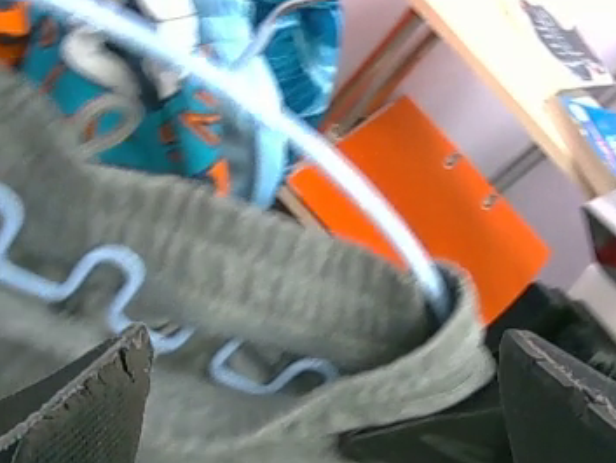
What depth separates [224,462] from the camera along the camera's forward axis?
10.85 inches

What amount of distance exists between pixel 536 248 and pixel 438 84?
281 mm

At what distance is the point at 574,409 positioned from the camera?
98mm

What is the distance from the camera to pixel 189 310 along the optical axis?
25.5cm

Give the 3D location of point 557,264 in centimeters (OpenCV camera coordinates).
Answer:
(41.1, 5.5, 110.4)

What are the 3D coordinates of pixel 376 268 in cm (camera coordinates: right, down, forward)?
(2.7, 1.4, 26.4)

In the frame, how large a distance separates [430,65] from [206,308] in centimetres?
80.4

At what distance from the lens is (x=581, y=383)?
10.6cm

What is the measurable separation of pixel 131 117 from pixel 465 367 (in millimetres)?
164

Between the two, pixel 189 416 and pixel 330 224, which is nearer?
pixel 189 416

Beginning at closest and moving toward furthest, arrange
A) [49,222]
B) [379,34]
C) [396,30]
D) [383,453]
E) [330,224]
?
[49,222] < [383,453] < [396,30] < [330,224] < [379,34]

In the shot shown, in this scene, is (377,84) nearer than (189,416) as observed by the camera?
No

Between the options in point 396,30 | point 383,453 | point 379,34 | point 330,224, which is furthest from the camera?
point 379,34

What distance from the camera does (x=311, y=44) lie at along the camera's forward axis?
1.267ft

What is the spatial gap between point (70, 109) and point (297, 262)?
0.338 feet

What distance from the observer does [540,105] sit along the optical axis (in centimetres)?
67.6

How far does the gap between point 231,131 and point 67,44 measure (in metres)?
0.071

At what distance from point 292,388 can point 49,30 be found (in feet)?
0.538

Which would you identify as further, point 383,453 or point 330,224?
point 330,224

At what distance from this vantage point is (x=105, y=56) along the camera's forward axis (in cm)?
26.0

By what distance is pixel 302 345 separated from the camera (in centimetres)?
26.6

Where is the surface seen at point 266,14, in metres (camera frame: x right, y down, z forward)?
(-0.023, -0.119, 0.382)

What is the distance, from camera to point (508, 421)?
13.3 cm
